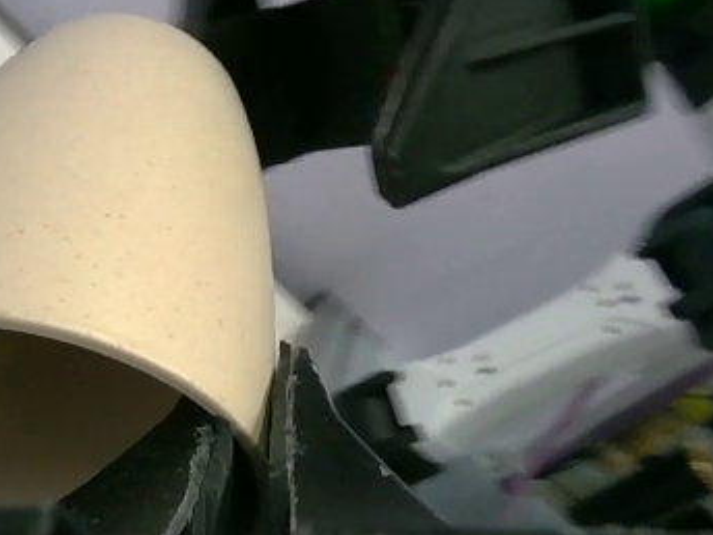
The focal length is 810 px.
Find a cream mug and give the pixel.
Answer: [71, 204]
What's the range from the camera to the spot at pixel [166, 504] in cm?
Answer: 8.6 cm
Depth-wise, how much farther is the spot at pixel [593, 494] than the spot at pixel [249, 86] in cm?
Answer: 75.3 cm
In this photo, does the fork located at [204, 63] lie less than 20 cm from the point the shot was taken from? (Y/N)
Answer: No fork in view, so I can't say.
